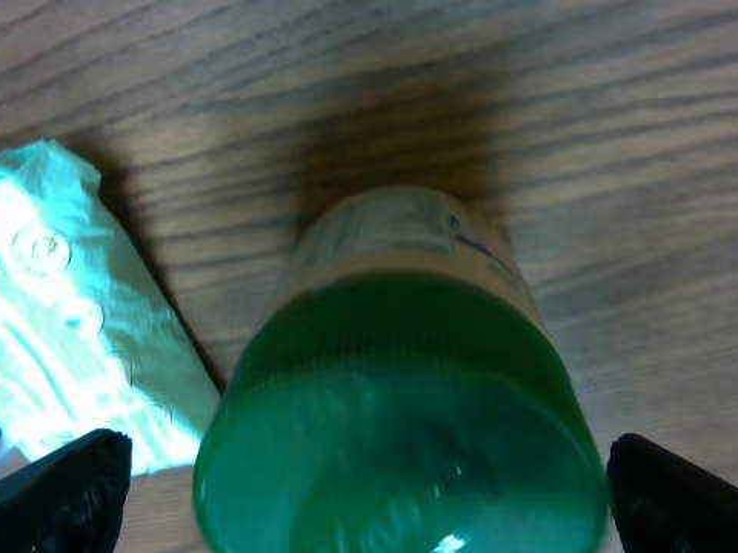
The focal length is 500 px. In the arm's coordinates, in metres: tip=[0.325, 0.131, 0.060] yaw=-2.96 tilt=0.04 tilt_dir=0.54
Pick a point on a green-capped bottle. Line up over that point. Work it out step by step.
Green-capped bottle: at (398, 415)
Spot straight below the gripper: (380, 294)
Offset right in the image ≈ 0.005 m
Offset up in the image ≈ 0.025 m (as if seen from straight overhead; perspective puts the point's pixel below the landing spot)
Image right, in the arm's axes = (cos(yaw), sin(yaw)) = (cos(-2.96), sin(-2.96)) = (-0.984, -0.181)
Image up, in the arm's axes = (-sin(yaw), cos(yaw)) = (0.181, -0.984)
Move = offset right · image right + offset up · image up = 0.005 · (-0.984, -0.181) + 0.025 · (0.181, -0.984) = (0.000, -0.026) m
New position = tip + move = (0.325, 0.131) + (0.000, -0.026) = (0.325, 0.105) m
Distance to move = √(0.000² + (-0.026)²) = 0.026 m
Lined up before moving (within 0.02 m)? 0.026 ≥ 0.02, so no
